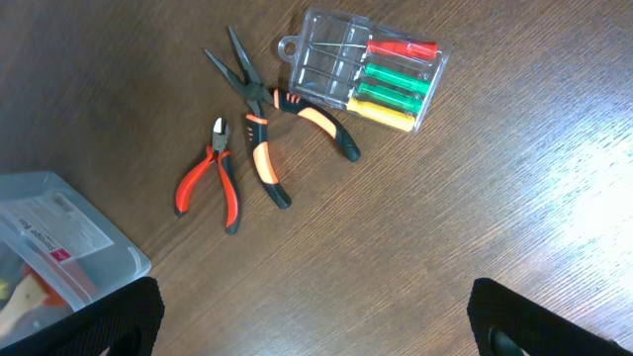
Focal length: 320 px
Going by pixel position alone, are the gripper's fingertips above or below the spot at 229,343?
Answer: above
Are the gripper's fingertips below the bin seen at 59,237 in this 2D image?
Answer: yes
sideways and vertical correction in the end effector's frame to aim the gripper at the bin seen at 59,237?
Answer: left by 23.9 centimeters, then down by 10.4 centimeters
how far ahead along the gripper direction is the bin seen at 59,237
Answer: 17.3 centimeters
